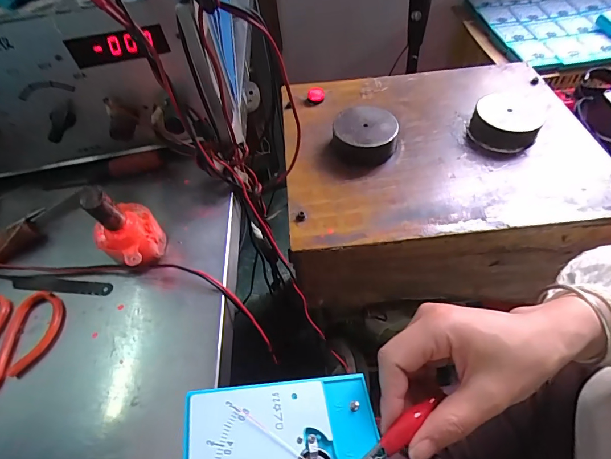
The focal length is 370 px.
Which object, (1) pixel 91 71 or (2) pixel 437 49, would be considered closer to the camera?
(1) pixel 91 71

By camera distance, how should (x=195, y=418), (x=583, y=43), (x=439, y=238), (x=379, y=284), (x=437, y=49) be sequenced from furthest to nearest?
(x=437, y=49), (x=583, y=43), (x=379, y=284), (x=439, y=238), (x=195, y=418)

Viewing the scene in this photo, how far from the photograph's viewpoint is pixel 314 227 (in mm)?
467

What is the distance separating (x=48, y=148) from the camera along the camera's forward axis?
0.376 metres

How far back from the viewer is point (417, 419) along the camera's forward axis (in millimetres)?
226

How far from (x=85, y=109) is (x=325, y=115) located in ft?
1.174

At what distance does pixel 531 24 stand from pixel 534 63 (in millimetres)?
209

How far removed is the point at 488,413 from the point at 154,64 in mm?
331

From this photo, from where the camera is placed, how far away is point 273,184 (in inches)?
54.24

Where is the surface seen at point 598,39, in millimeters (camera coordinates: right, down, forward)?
(837, -543, 1024)

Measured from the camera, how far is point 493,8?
45.61 inches

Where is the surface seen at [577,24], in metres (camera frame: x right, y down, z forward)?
(0.816, -0.616, 1.079)

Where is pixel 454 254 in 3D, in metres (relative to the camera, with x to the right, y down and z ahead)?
(0.195, 0.033, 0.479)

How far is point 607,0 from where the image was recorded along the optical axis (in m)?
1.163

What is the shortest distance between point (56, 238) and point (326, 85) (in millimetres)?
471

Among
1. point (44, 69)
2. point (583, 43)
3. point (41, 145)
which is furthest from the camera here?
point (583, 43)

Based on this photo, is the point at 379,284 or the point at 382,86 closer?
the point at 379,284

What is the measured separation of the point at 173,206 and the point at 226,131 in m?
0.137

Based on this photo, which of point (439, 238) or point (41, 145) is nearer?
point (41, 145)

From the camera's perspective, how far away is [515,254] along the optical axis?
1.616 feet

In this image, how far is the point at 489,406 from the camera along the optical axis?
0.215 meters

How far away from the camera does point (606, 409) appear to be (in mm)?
334

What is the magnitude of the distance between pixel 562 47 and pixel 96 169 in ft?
4.089
